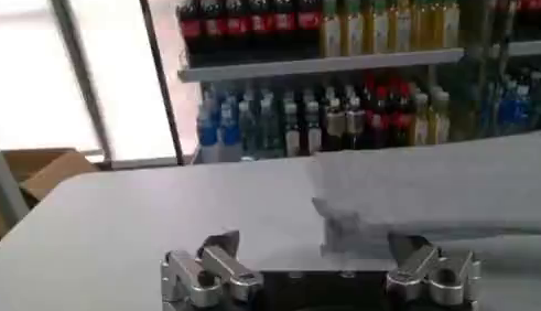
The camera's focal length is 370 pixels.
Query: What's the depth to the cloth seen at 479,195?
1: 33 cm
2: 53 cm
Result: 1: 33 cm
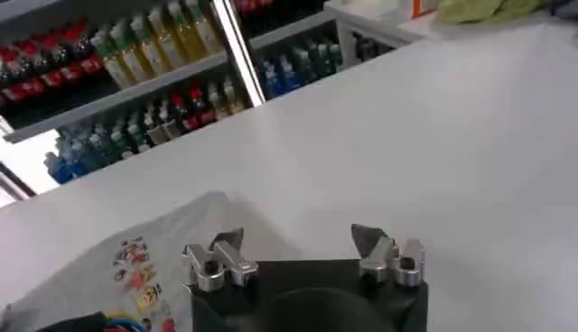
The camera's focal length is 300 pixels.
Query: What's the depth to the shirt seen at 154,261?
1: 56 cm
2: 39 cm
3: 19 cm
4: 27 cm
Result: 4: 27 cm
